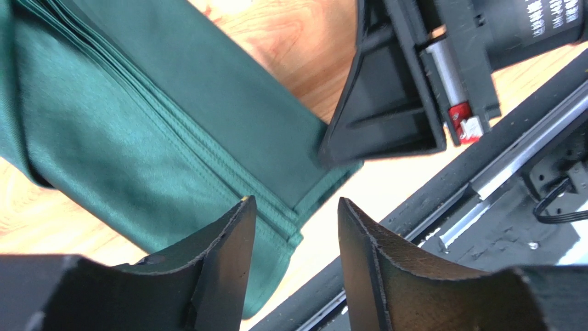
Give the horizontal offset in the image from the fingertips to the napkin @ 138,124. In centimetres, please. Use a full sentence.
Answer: The lateral offset of the napkin @ 138,124 from the gripper fingertips is 10.9 centimetres left.
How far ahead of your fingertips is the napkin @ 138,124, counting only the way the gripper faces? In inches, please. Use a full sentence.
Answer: The along-axis distance from the fingertips to the napkin @ 138,124 works out to 2.8 inches.
